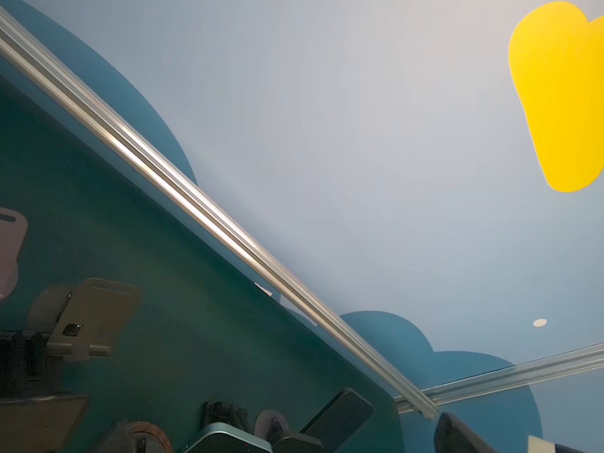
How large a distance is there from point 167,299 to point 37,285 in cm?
15.3

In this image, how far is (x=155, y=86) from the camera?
402mm

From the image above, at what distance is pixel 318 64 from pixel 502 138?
0.256 metres

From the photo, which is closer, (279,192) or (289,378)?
(279,192)

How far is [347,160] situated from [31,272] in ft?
1.341

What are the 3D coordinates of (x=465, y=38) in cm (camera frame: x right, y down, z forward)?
(17.7, -19.0, 36.0)

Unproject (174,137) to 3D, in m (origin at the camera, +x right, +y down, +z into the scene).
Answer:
(-0.190, -0.120, 0.441)

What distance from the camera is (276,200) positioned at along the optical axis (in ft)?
1.619

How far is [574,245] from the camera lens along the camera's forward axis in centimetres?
51.6

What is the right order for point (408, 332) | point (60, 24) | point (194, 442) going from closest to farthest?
point (194, 442) → point (60, 24) → point (408, 332)

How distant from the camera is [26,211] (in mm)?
331

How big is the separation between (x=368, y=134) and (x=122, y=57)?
0.331 m

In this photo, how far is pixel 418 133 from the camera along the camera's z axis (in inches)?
16.57

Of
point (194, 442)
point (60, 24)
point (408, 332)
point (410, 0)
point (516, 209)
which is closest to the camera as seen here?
point (194, 442)

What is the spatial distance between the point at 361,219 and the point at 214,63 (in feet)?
0.987

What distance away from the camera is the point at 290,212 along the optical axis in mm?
506

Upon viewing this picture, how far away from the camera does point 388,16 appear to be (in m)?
0.351

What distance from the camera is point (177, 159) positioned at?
45.9 centimetres

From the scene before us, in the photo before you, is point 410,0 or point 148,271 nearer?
point 410,0

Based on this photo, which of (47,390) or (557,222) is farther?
(557,222)

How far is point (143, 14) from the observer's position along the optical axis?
360mm

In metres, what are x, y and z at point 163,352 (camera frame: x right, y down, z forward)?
(-0.187, 0.158, 0.376)

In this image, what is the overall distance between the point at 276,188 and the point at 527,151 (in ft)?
1.141
